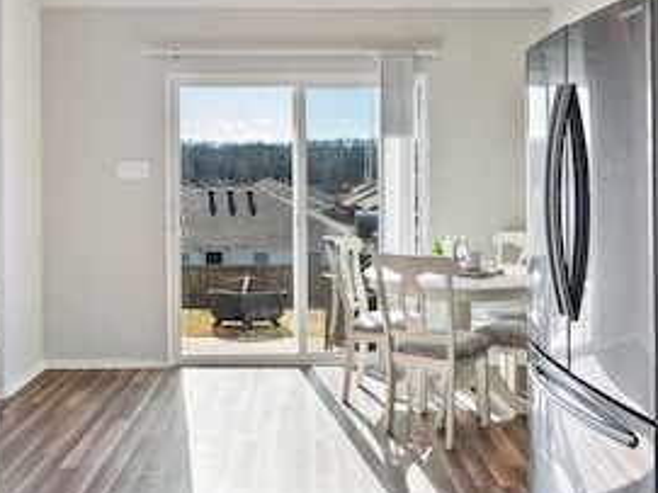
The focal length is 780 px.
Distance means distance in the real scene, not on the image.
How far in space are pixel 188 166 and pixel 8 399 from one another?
6.05 ft

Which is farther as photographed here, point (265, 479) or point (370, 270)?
point (370, 270)

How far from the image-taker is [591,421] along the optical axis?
7.40 feet

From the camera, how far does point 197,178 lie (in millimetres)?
5284

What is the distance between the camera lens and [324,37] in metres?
5.18

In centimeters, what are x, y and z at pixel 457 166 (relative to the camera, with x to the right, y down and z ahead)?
(88, -56, 532)

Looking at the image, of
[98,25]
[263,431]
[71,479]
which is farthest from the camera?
[98,25]

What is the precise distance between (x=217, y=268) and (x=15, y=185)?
144 cm

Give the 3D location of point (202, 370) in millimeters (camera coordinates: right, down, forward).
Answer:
(-854, 821, 5273)

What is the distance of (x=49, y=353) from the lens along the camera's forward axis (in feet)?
17.3

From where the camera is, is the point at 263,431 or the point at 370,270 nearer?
the point at 263,431

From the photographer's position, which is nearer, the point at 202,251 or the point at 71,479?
the point at 71,479

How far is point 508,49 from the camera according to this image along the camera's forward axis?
5259 millimetres

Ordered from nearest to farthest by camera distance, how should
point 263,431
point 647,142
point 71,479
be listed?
point 647,142
point 71,479
point 263,431

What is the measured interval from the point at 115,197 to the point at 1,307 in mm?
1097

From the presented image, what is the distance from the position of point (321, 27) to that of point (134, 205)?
5.74 feet

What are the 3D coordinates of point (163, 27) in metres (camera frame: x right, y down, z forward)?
(-1.12, -1.49, 5.15)

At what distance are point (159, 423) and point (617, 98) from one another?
2.96 meters

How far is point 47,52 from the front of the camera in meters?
5.11

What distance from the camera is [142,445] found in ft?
12.4

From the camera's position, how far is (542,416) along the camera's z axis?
2.67m

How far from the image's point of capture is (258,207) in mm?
5330

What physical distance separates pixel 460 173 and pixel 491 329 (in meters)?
1.46
